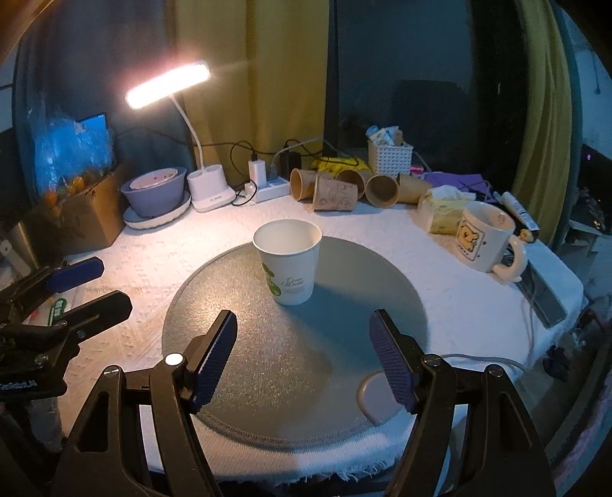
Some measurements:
Please tell me the depth of the round grey mat at (x=244, y=345) as seen from the camera. [cm] Digits only.
22.6

Checking: how far is point (x=471, y=216) from my camera right now? [cm] Digits only.
28.7

How far back from point (x=487, y=332) is point (x=394, y=148) along the optical axis? [cm] Digits only.
28.2

What's the range from the camera to point (x=369, y=245)? [cm] Digits only.
37.1

Is point (x=413, y=361) or point (x=249, y=304) the nearer one?
point (x=413, y=361)

Between the round grey mat at (x=244, y=345) and point (x=487, y=332), how far is it? [cm] Digits only.
28.9

